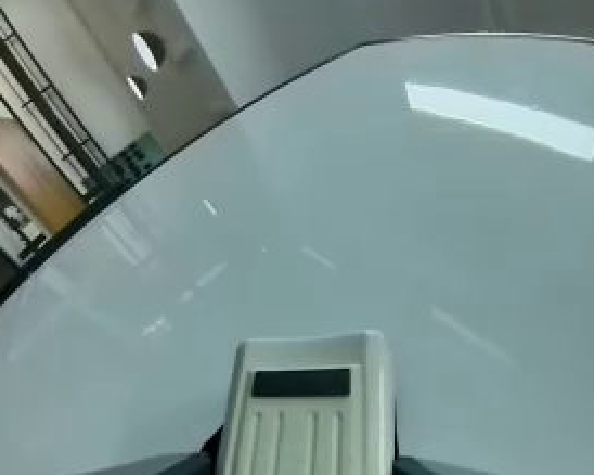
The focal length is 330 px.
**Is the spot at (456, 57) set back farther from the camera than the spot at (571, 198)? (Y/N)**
Y.

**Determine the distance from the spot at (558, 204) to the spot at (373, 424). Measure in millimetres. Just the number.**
157

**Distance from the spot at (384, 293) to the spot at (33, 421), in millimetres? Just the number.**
255

